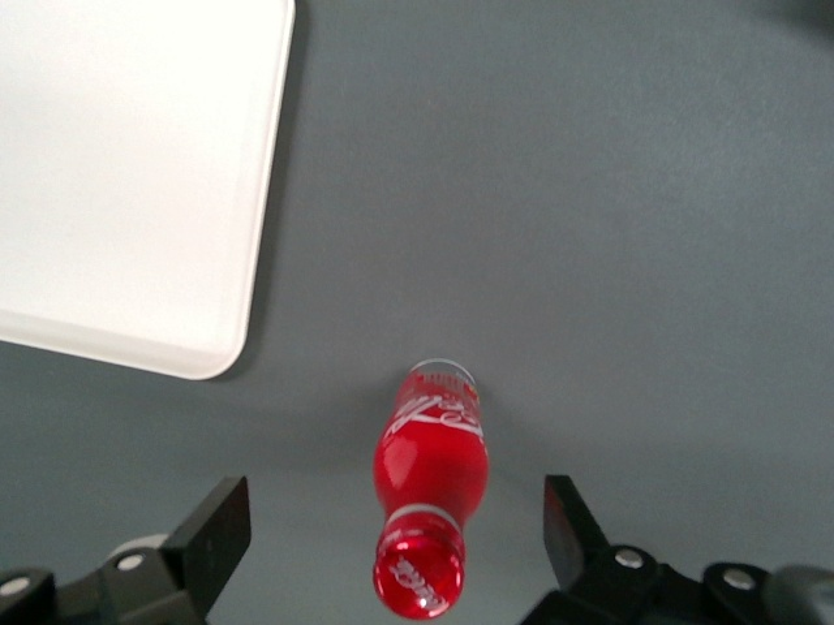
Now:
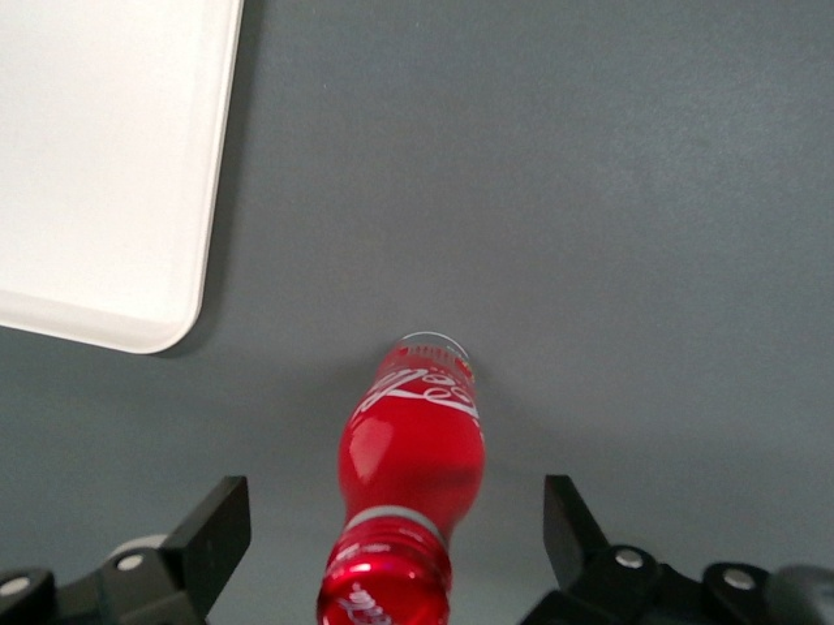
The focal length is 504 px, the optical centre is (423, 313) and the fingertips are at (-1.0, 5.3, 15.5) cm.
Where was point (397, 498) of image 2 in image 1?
[424, 499]
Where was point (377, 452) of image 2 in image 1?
[406, 465]
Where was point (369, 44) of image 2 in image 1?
[389, 118]
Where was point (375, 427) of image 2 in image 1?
[404, 445]
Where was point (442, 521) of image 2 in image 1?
[458, 517]
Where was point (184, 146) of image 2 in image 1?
[233, 203]
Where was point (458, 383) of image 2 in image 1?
[466, 407]
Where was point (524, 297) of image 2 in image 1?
[522, 329]
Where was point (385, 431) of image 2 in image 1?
[411, 448]
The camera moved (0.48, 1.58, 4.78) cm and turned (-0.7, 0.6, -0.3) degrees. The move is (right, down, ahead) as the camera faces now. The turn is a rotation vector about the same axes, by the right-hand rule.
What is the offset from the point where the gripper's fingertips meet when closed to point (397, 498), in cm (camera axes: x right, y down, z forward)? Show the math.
Same point in image 1: (424, 499)
Lens distortion: small
Without the rotation = (424, 499) rotated by (0.7, -0.6, 0.3) degrees = (418, 492)
Shift in x = 418 − 397 = 21 px
Pixels from centre = 418 − 423 = -5 px
Depth = (focal length × move right − pixels from centre × move ahead) / shift = (504 × 0.48 − (-5) × 4.78) / 21 = (241.92 − (-23.9)) / 21 = 265.82 / 21 = 12.7 cm
Right of the camera = (x − centre x) × depth / focal length = (397 − 423) × 12.7 / 504 = -0.7 cm
Down from the camera = (y − centre y) × depth / focal length = (498 − 313) × 12.7 / 504 = 4.7 cm
Offset = (right, down, depth) − fingertips = (-0.7, 4.7, 12.7) − (-1.0, 5.3, 15.5) = (0.3, -0.6, -2.8) cm
Between the fingers? maybe
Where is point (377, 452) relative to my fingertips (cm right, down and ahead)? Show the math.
Same point in image 1: (406, 465)
Lens distortion: small
Without the rotation = (406, 465) rotated by (0.7, -0.6, 0.3) degrees = (400, 458)
Shift in x = 400 − 377 = 23 px
Pixels from centre = 400 − 423 = -23 px
Depth = (focal length × move right − pixels from centre × move ahead) / shift = (504 × 0.48 − (-23) × 4.78) / 23 = (241.92 − (-109.94)) / 23 = 351.86 / 23 = 15.3 cm
Right of the camera = (x − centre x) × depth / focal length = (377 − 423) × 15.3 / 504 = -1.4 cm
Down from the camera = (y − centre y) × depth / focal length = (452 − 313) × 15.3 / 504 = 4.2 cm
Offset = (right, down, depth) − fingertips = (-1.4, 4.2, 15.3) − (-1.0, 5.3, 15.5) = (-0.4, -1.1, -0.2) cm
Between the fingers? maybe
